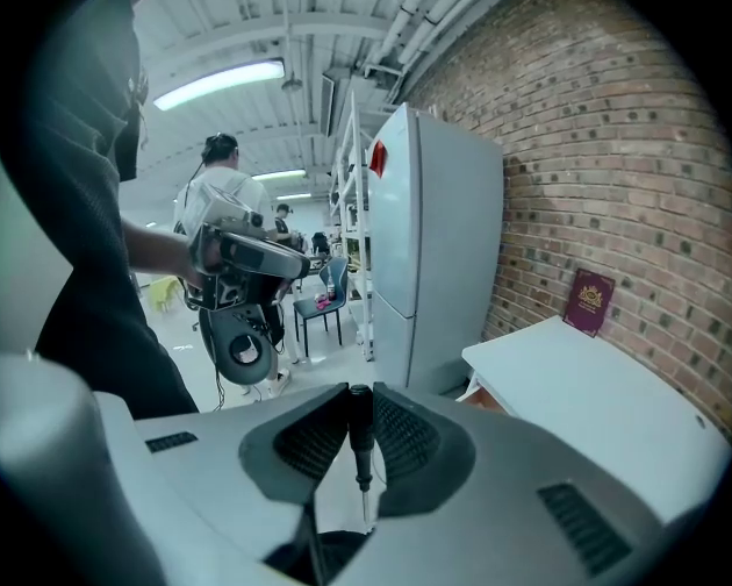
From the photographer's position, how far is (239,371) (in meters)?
0.693

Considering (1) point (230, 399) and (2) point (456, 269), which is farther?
(1) point (230, 399)

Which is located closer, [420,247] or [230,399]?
[420,247]

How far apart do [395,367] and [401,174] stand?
3.131 ft

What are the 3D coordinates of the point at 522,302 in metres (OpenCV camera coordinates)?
(0.786, 0.046, 0.720)

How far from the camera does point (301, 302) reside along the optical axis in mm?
1535

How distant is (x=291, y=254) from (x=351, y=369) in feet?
4.409

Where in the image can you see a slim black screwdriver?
[359, 445]

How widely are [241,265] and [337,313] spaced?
1368 mm

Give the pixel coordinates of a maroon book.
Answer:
[590,302]

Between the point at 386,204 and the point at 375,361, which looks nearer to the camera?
the point at 386,204

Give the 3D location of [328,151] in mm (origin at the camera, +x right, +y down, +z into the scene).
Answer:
(-746, -2873, 2978)

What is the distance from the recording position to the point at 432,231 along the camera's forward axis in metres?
0.640

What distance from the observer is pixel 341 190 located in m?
1.768

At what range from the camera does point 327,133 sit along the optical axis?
1954 millimetres

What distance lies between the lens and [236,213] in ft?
0.624

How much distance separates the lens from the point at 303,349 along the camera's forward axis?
156.8 cm

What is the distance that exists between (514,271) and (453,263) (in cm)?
38.3

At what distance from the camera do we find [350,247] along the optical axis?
1.944 metres
